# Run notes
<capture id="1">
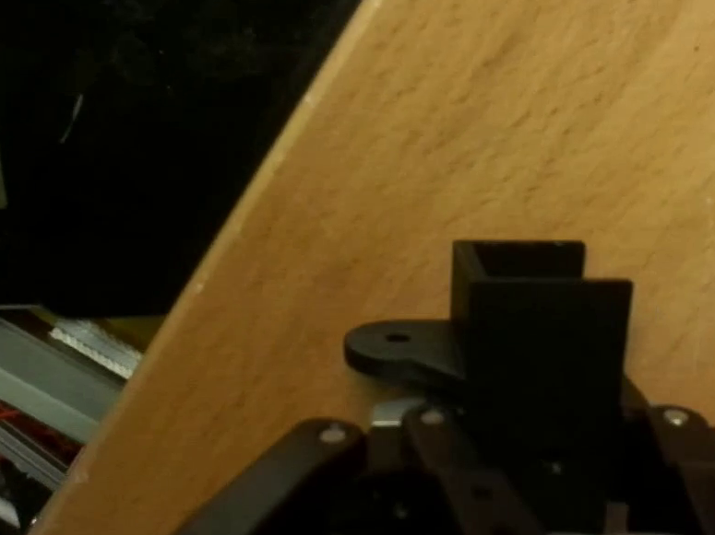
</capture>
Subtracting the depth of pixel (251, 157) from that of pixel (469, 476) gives -7 inches.
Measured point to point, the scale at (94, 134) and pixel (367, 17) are 6 inches apart.
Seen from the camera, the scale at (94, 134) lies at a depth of 11 inches.
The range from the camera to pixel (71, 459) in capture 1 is 49 inches.
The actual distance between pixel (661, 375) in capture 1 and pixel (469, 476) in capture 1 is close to 4 inches.
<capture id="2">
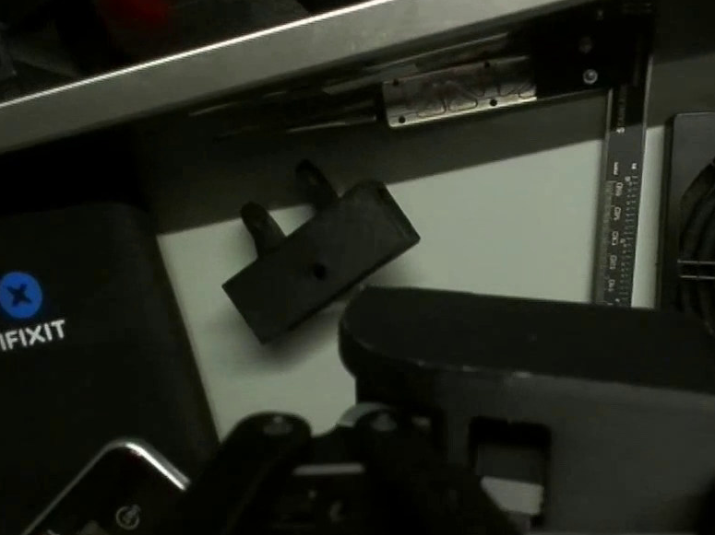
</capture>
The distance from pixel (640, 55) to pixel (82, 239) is 10 inches.
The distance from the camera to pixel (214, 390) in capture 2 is 13 inches.
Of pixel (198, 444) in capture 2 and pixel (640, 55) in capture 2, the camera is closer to pixel (640, 55) in capture 2.
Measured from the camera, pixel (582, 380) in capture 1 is 5 inches away.
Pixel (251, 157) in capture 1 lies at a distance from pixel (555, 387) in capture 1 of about 7 inches.
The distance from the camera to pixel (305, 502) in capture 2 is 4 inches.
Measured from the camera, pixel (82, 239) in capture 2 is 12 inches away.
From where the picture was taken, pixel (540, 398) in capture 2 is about 5 inches away.
